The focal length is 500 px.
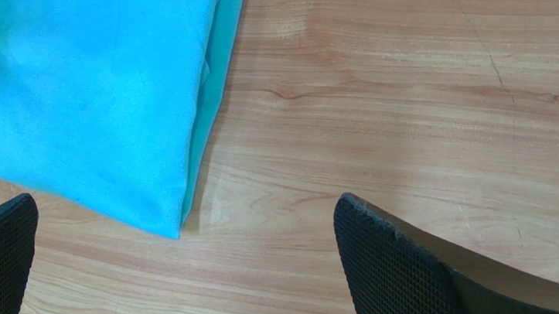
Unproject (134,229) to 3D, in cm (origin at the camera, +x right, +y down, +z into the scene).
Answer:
(-10.4, 5.2, 34.6)

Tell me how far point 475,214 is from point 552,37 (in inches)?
4.24

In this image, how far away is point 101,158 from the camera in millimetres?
332

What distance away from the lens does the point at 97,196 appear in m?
0.34

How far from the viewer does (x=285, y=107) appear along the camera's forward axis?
33.0cm

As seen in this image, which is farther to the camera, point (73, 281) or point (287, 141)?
point (73, 281)

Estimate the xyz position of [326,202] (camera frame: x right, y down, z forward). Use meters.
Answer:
(0.028, 0.028, 0.324)

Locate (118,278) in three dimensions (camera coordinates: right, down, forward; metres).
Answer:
(-0.116, 0.087, 0.348)

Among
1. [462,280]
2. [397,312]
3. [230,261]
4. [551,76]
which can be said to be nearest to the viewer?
[462,280]

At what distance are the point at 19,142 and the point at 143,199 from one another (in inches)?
4.21

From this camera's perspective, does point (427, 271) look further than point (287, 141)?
No

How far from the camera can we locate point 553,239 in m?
0.30

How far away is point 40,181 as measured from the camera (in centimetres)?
34.3

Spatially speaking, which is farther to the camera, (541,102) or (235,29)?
(235,29)

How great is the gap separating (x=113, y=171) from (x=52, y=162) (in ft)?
0.16

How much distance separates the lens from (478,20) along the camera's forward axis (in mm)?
311

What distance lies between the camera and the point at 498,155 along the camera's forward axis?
1.013ft

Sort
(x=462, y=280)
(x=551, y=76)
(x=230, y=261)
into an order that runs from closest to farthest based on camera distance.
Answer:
(x=462, y=280)
(x=551, y=76)
(x=230, y=261)

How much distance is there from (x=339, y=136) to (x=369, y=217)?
199 millimetres

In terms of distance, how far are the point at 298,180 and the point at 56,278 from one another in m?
0.20

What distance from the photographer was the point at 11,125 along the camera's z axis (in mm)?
342

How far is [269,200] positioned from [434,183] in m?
0.10

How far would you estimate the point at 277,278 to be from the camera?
329mm
